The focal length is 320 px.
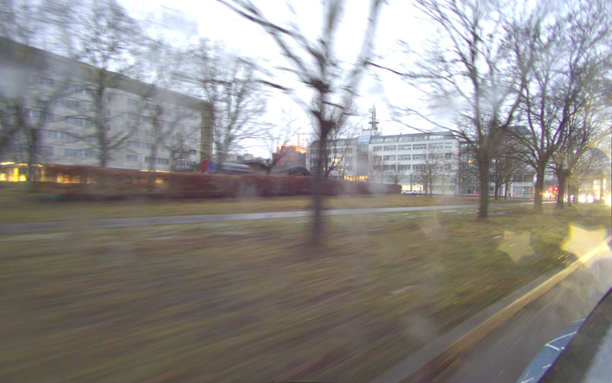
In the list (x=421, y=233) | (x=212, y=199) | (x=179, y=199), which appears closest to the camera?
(x=421, y=233)

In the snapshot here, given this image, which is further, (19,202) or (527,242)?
(19,202)

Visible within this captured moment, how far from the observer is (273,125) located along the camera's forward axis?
92.3 feet

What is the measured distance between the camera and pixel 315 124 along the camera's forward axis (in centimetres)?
708

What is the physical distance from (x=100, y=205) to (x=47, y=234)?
365 inches

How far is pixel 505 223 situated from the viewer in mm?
12867

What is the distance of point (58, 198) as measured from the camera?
16.2 metres

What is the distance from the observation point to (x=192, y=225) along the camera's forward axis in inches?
374

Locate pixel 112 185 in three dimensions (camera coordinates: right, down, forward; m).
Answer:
(-10.51, -0.11, 17.54)

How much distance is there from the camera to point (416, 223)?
1212 centimetres

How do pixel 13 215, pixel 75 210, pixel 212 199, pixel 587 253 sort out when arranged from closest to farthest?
1. pixel 587 253
2. pixel 13 215
3. pixel 75 210
4. pixel 212 199

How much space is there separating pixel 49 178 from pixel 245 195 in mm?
13947

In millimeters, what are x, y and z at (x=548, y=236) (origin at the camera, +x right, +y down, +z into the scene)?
(7327, 1371, 9391)

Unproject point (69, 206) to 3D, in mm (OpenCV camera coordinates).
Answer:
(-11029, 833, 15019)

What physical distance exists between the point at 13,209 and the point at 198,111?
10.7 metres

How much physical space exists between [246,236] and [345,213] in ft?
27.6

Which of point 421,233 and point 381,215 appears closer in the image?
point 421,233

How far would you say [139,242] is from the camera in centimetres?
707

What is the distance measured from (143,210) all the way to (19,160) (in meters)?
74.6

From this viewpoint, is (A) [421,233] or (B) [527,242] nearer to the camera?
(B) [527,242]

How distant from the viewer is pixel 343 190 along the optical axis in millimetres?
44020

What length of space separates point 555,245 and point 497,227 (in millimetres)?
2797

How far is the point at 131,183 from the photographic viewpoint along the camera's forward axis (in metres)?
18.9
